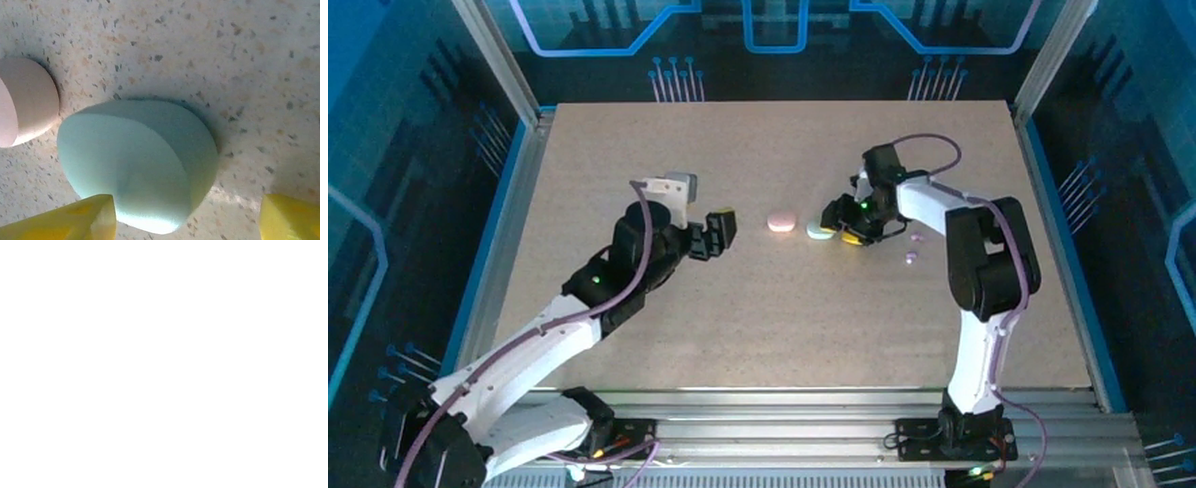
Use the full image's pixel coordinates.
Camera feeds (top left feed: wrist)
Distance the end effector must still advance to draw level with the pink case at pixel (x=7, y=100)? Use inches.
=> Approximately 1.6in.
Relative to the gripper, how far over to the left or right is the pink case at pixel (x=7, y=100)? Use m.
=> It comes to 0.074m left.
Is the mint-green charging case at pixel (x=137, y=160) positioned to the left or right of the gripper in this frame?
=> That's left.
